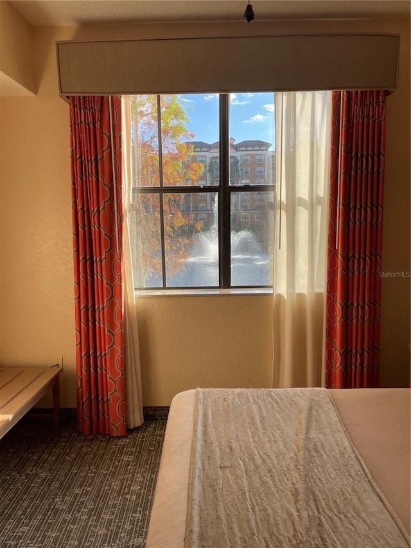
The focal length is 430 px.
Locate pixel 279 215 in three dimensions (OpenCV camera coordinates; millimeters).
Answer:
(495, -394, 2928)

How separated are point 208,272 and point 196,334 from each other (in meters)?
0.45

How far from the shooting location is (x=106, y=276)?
2.84 meters

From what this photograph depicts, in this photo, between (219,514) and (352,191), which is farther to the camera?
(352,191)

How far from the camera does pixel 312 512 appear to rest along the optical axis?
1317 millimetres

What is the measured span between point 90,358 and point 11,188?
126 cm

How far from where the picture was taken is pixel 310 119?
111 inches

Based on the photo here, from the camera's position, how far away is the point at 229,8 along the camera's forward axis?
255 centimetres

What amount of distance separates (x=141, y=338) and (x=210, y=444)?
1498mm

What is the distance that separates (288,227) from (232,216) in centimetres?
41

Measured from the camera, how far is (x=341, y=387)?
115 inches

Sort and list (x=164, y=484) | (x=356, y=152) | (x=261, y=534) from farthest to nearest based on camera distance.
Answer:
(x=356, y=152) → (x=164, y=484) → (x=261, y=534)

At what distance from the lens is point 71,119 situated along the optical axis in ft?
8.99

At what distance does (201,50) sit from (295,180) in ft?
3.24

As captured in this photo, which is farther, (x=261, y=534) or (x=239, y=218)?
(x=239, y=218)

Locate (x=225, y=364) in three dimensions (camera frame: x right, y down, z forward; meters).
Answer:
(0.14, 0.65, 3.10)

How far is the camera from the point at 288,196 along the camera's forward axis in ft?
9.45

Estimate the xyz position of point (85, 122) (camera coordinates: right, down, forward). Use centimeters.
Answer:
(-75, -95, 274)

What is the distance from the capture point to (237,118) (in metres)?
2.98

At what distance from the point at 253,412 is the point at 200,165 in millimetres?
1782

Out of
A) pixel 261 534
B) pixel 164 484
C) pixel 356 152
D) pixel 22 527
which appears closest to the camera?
pixel 261 534

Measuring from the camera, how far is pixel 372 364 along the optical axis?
293 cm

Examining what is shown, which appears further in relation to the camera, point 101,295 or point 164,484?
point 101,295
